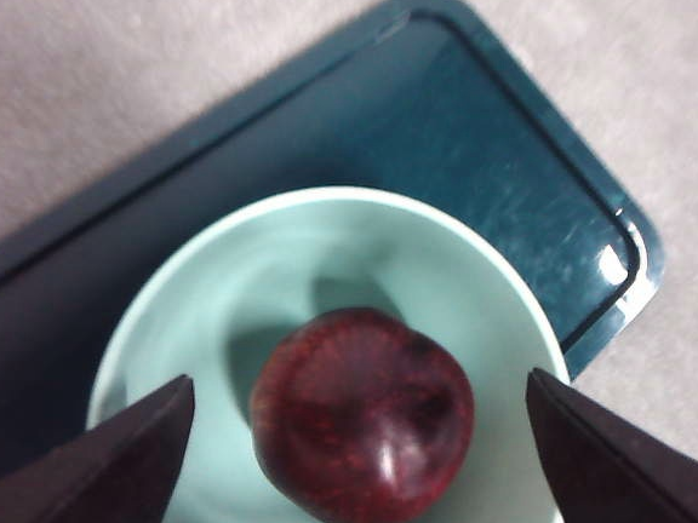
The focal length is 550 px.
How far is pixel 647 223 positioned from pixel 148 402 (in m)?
0.211

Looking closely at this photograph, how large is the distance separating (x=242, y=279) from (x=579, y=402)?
0.377 feet

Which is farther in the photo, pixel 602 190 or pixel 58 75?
pixel 602 190

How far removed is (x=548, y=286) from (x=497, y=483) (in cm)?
8.9

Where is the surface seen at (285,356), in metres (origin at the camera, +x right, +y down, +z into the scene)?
(-0.018, 0.027, 0.158)

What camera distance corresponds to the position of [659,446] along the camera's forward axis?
87 mm

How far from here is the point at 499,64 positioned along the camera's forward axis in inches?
9.33

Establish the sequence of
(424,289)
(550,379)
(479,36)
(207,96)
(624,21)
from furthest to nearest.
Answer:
(624,21)
(479,36)
(207,96)
(424,289)
(550,379)

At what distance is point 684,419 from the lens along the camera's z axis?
224 millimetres

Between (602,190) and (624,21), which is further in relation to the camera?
(624,21)

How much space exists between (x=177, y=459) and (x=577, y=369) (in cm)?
15.7

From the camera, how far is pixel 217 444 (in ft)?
0.598

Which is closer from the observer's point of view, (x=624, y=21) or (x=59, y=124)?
(x=59, y=124)

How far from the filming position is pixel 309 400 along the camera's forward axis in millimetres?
144

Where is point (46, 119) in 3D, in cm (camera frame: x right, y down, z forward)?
(-10.7, -5.0, 19.8)

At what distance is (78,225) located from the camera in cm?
18.9

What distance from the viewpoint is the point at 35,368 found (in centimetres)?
17.9

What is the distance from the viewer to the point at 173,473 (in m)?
0.112

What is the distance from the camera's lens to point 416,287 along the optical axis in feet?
0.614

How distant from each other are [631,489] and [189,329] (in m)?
0.131

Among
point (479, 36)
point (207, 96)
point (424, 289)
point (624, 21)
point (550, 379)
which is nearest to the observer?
point (550, 379)

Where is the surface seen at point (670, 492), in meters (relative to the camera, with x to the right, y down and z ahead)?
(0.044, 0.031, 0.074)

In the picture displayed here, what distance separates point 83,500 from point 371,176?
6.18 inches
